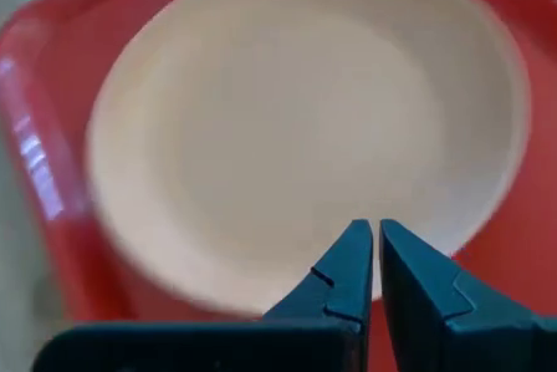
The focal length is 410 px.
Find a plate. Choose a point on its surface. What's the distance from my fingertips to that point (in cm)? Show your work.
Where the fingertips would meet: at (377, 235), depth: about 10.9 cm
Plate: at (306, 128), depth: about 26.7 cm
Ahead = object depth - fingertip depth = 26.7 - 10.9 = 15.8 cm
Right of the fingertips: about -3.1 cm
Down from the fingertips: about -4.3 cm
Straight-line distance = sqrt(ahead^2 + right^2 + down^2) = sqrt(15.8^2 + (-3.1)^2 + (-4.3)^2) = 16.7 cm
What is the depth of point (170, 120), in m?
0.28
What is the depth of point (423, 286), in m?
0.07
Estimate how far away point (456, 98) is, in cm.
25.3
